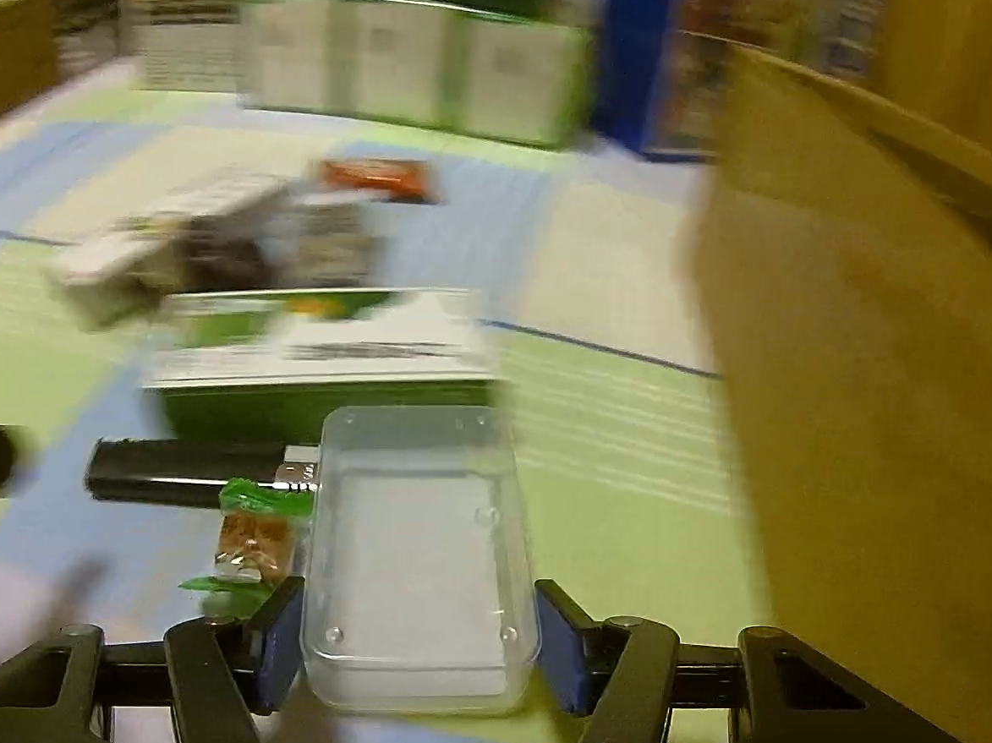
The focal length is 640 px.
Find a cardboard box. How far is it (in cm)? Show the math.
Location: (244, 365)
Edges: (151, 372), (495, 360)
Size in the image = √((495 - 151)² + (372 - 360)²) = 344 px
Physical size ≈ 11.3 cm
Distance from the camera = focal length × physical size / size in the image = 640 × 11.3 / 344 = 21.0 cm
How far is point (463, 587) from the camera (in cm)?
13.4
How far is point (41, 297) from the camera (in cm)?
26.7
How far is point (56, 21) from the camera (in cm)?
99.0
